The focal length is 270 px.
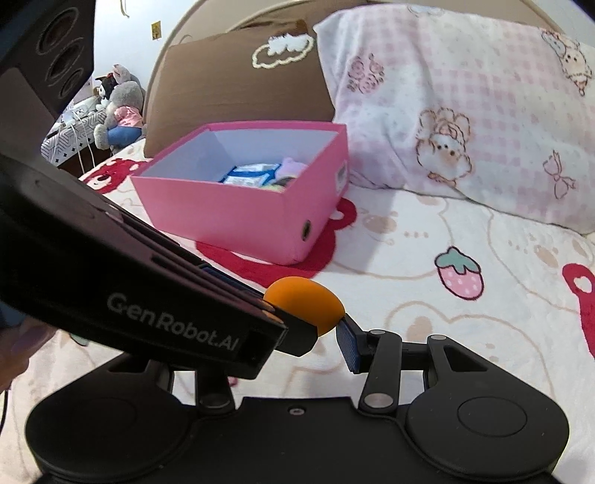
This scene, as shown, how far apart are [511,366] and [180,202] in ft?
1.419

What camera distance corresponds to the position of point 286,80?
0.494m

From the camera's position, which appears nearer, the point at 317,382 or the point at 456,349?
the point at 456,349

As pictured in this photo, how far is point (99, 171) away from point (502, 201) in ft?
3.343

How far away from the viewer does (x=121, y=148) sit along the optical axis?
1.017 metres

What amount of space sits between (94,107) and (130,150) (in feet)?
2.582

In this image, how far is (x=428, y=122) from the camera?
0.356 meters

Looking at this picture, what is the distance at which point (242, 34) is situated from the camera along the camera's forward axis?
52.7 cm

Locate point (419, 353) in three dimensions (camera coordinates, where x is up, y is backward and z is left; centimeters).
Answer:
(-3.4, -8.7, -4.3)

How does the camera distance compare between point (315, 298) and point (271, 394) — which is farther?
point (271, 394)

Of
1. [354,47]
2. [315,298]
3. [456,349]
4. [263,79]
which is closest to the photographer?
[456,349]

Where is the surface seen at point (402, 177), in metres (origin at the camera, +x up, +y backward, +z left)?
(0.127, -0.406, -0.170)

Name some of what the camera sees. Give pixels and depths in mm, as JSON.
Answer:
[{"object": "brown cushion", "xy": [231, 86], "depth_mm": 546}]

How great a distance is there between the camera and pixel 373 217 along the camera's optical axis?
38.5 cm

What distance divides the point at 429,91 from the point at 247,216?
1.150ft

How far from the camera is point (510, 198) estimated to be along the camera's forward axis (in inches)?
13.17

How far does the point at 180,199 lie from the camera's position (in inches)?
13.39

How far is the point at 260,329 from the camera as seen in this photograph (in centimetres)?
7.2
